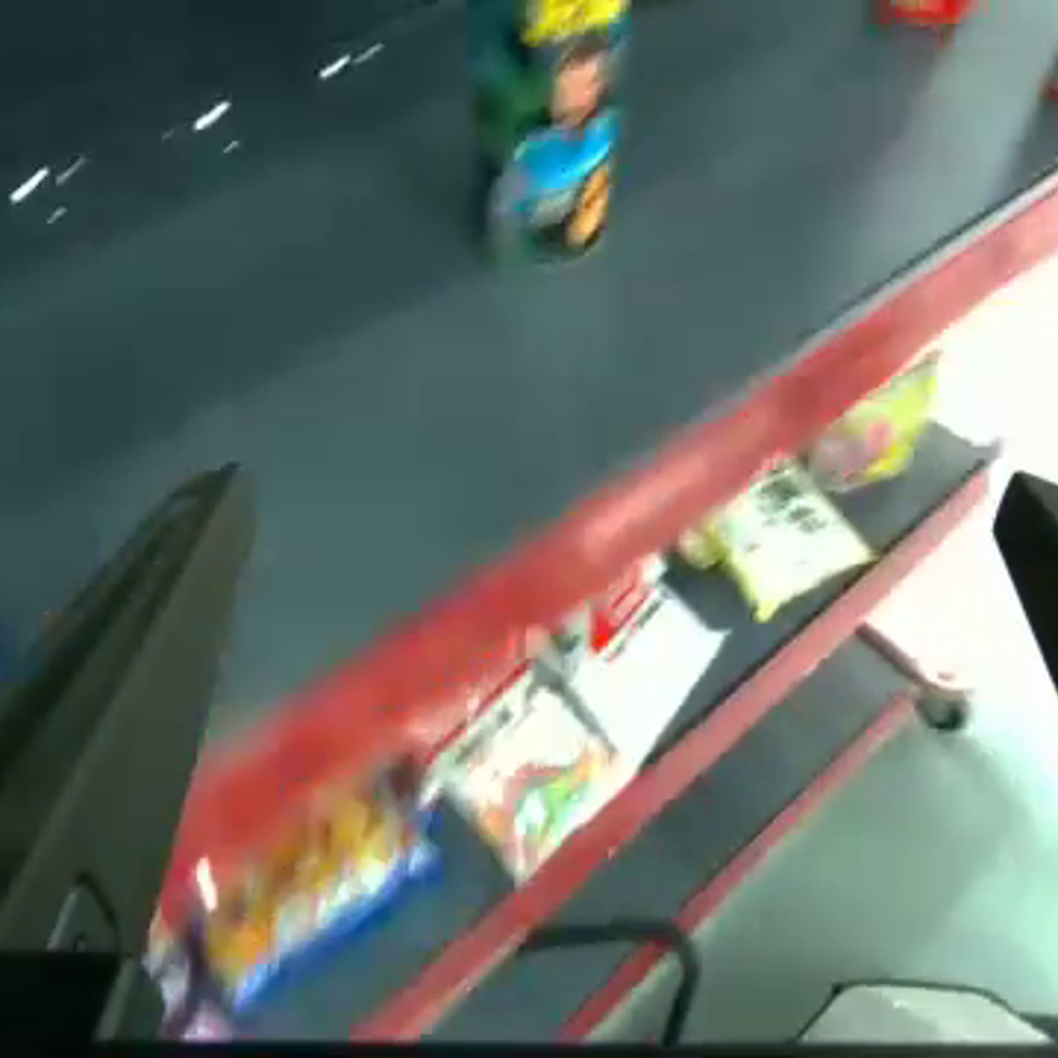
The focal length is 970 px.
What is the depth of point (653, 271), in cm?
48.4
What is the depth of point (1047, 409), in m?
0.96
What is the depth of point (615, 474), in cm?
39.9
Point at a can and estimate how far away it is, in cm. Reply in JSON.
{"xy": [545, 42], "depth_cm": 40.8}
